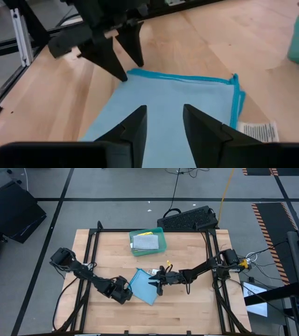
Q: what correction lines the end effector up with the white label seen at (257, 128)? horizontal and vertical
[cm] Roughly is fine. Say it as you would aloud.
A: right: eleven centimetres, down: five centimetres
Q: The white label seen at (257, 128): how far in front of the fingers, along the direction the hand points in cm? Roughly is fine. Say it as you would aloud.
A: four centimetres
